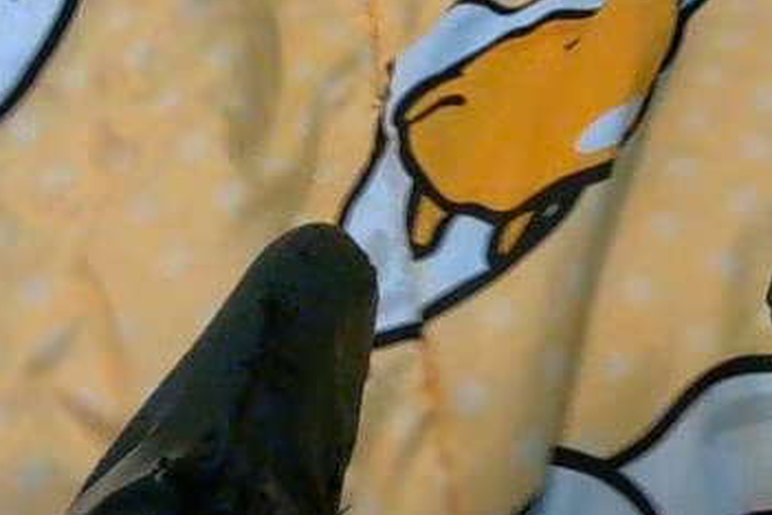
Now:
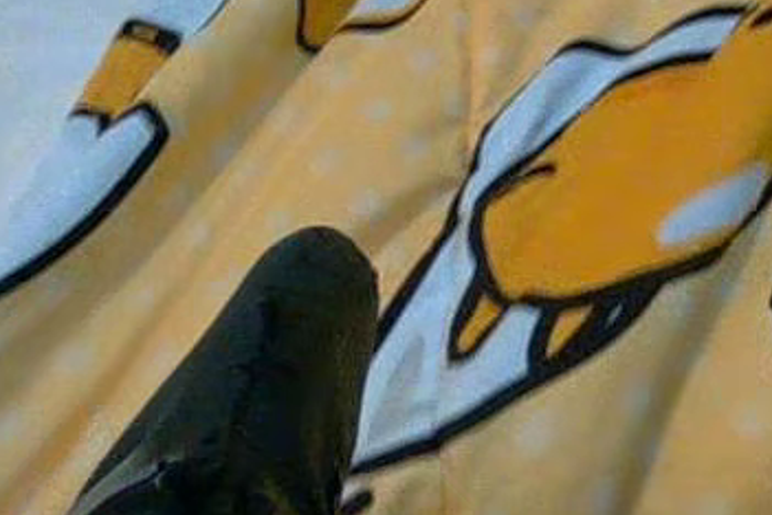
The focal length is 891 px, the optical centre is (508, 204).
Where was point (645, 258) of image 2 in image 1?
[564, 171]
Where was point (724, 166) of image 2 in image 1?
[617, 97]
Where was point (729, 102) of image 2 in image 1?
[607, 48]
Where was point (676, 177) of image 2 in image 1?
[572, 105]
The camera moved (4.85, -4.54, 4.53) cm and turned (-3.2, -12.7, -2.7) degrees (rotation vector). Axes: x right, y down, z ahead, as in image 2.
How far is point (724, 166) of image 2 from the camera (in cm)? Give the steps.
Match in image 1: (617, 97)
Lens distortion: small
Corrected for the turn = (617, 97) rotated by (3.2, 12.7, 2.7) degrees = (835, 49)
Shift in y = 49 - 166 = -117 px
Pixels from centre = 49 - 204 = -155 px
Depth = (focal length · move down - pixels from centre · move ahead) / shift = (891 · (-4.54) - (-155) · 4.53) / (-117) = (-4045.14 - (-702.15)) / (-117) = -3342.99 / (-117) = 28.6 cm
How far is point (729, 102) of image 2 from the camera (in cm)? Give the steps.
Match in image 1: (607, 48)
Lens distortion: small
Corrected for the turn = (607, 48) rotated by (3.2, 12.7, 2.7) degrees = (827, -4)
Shift in y = -4 - 102 = -106 px
Pixels from centre = -4 - 204 = -208 px
Depth = (focal length · move down - pixels from centre · move ahead) / shift = (891 · (-4.54) - (-208) · 4.53) / (-106) = (-4045.14 - (-942.24)) / (-106) = -3102.9 / (-106) = 29.3 cm
